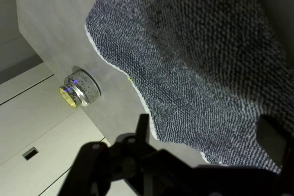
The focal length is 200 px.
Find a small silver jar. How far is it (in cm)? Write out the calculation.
Pixel: (82, 86)
Opposite edges: (69, 75), (89, 104)
Size in pixels = sqrt((89 - 69)**2 + (104 - 75)**2) = 35 px
Real size ~ 7.8 cm
Depth = focal length * real size / size in pixels = 200 * 7.8 / 35 = 44.6 cm
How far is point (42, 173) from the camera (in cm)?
170.7
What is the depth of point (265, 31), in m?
0.146
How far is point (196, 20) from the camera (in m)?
0.159
